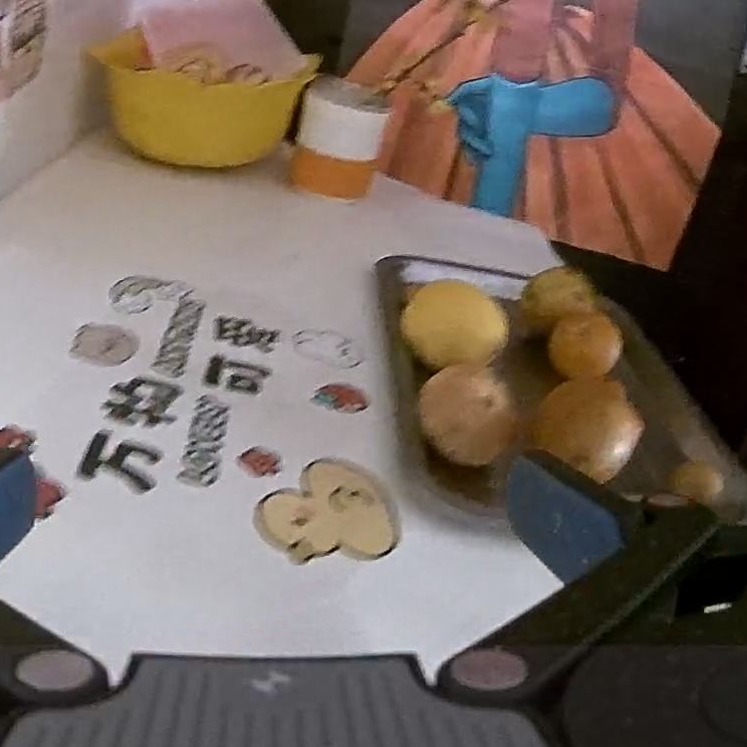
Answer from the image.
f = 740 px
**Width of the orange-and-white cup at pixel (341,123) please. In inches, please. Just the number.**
3.1

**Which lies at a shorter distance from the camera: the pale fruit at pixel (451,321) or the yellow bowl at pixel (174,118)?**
pale fruit

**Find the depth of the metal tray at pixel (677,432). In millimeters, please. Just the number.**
403

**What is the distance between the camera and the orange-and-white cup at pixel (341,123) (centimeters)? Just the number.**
66.4

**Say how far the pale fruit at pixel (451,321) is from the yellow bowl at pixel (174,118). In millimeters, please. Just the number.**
332

